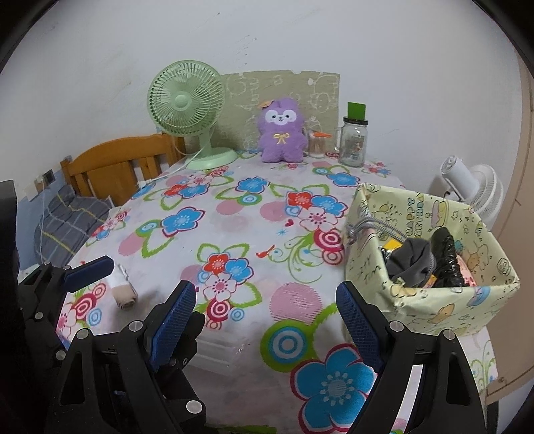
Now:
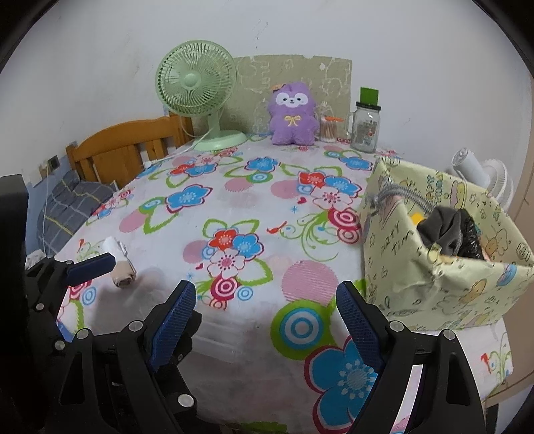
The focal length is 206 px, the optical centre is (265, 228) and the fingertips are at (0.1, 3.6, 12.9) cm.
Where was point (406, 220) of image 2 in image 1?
[376, 255]
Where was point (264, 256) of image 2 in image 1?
[254, 280]
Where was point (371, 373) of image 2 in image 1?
[350, 382]
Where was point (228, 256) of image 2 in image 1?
[221, 280]
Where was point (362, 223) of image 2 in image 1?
[345, 246]
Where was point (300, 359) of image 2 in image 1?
[286, 372]
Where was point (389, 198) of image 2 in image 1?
[365, 230]
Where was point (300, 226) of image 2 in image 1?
[287, 249]
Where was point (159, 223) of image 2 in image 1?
[156, 247]
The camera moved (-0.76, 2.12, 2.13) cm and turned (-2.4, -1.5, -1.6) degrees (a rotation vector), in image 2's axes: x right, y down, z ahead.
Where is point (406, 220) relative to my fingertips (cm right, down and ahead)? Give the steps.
Match in image 1: (376, 255)
Lens distortion: too large to triangulate
Depth ≈ 11.1 cm
Right of the camera ≈ 9.1 cm
Down from the camera ≈ -0.5 cm
Offset = (right, down, depth) - fingertips = (9.1, -0.5, 11.1) - (0.1, 3.6, 12.9) = (9.0, -4.1, -1.8) cm
Is that point where the fingertips would close? no
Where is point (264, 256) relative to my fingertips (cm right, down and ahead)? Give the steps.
Match in image 1: (254, 280)
Lens distortion: small
Without the rotation = (254, 280) rotated by (2.4, 1.5, 1.6) degrees = (258, 271)
Disparity in y = 271 - 256 = 15 px
Pixels from centre = 271 - 228 = 43 px
Depth = (focal length × move down - pixels from centre × move ahead) / disparity = (206 × 2.12 - 43 × 2.13) / 15 = (436.72 - 91.59) / 15 = 345.13 / 15 = 23.0 cm
Right of the camera = (x - centre x) × depth / focal length = (264 - 265) × 23.0 / 206 = -0.1 cm
Down from the camera = (y - centre y) × depth / focal length = (256 - 228) × 23.0 / 206 = 3.1 cm
Offset = (right, down, depth) - fingertips = (-0.1, 3.1, 23.0) - (0.1, 3.6, 12.9) = (-0.2, -0.5, 10.1) cm
Is that point where the fingertips would close? no
